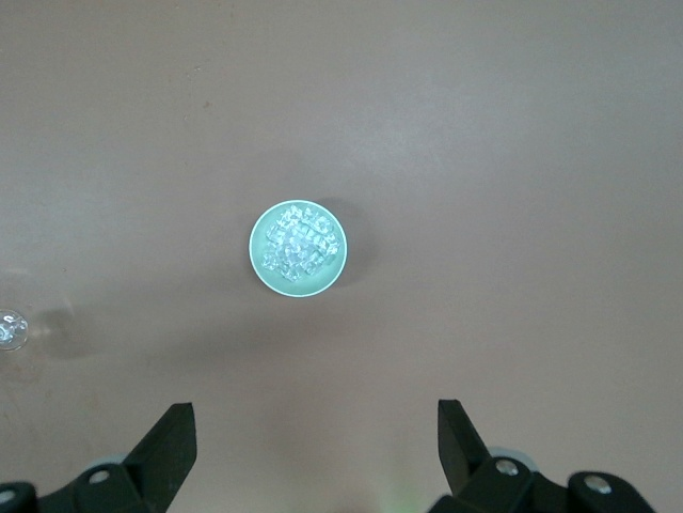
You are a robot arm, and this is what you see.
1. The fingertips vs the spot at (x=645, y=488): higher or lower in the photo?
higher
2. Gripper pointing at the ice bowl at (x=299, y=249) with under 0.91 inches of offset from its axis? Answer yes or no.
no
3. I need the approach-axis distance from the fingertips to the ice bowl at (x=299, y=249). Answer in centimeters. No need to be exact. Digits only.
44
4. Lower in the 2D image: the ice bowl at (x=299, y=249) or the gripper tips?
the gripper tips
